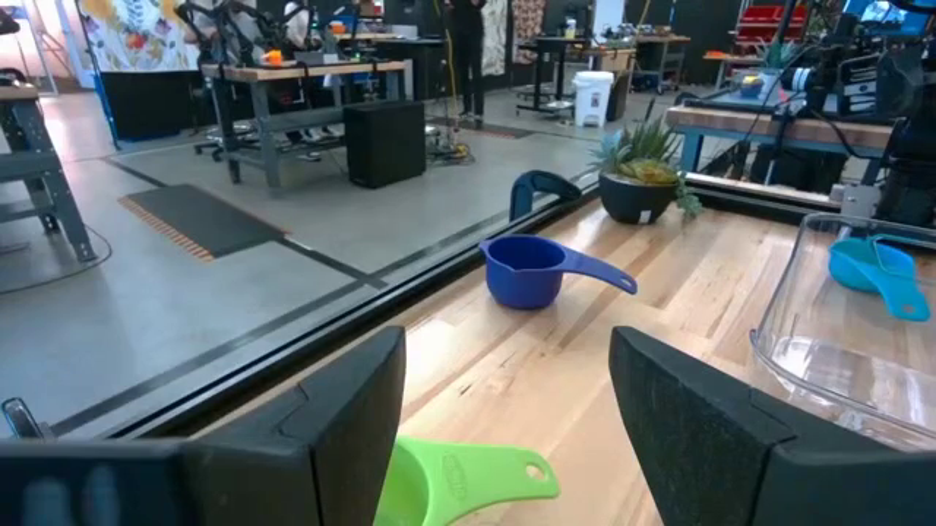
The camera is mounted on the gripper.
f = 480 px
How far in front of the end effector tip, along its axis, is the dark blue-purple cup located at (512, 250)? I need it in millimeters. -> 349 millimeters.
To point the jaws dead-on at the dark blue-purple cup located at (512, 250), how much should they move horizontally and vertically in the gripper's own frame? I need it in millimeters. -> Right by 29 millimeters and down by 89 millimeters.
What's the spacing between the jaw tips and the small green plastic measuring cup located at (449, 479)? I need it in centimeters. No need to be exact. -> 13 centimeters.
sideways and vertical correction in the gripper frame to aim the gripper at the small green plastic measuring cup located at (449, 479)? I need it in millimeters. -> Left by 20 millimeters and down by 108 millimeters.
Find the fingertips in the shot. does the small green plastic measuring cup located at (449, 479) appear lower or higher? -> Lower.
